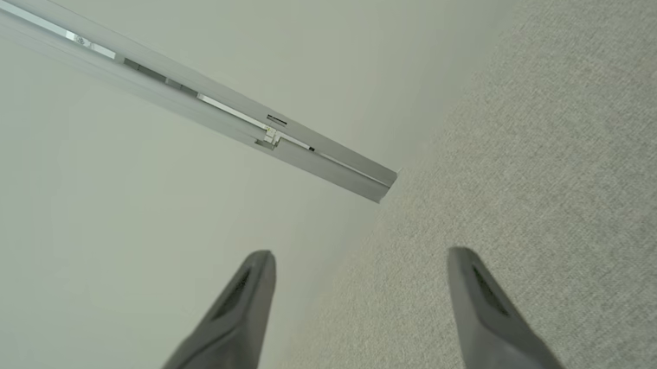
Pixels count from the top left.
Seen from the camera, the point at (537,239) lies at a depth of nine inches.
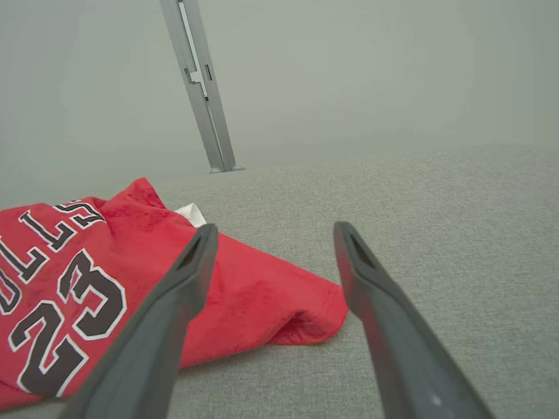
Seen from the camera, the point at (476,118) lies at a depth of twenty-eight inches.
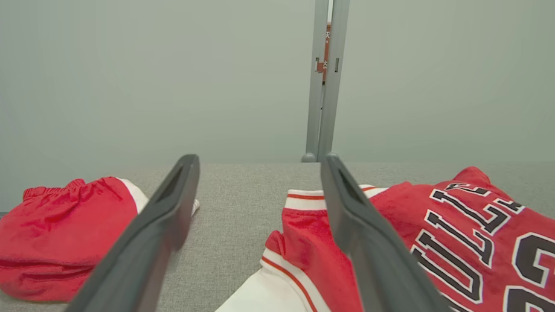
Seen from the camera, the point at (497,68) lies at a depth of thirty-one inches.
